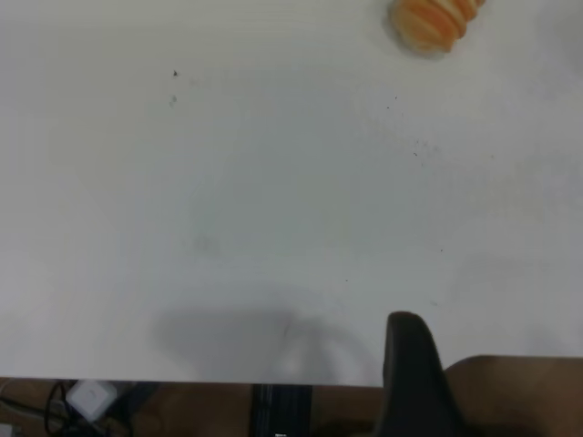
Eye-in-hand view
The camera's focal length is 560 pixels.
What's the range from the camera to the white adapter seen at (92,398)? [meters] 0.999 meters
What's the range from the camera to the surface at (127,278)? [meters] 0.409 meters
What's the range from the camera to the surface at (438,406)? [meters] 0.090 meters
What's the range from the camera to the surface at (247,377)? [meters] 0.402 meters
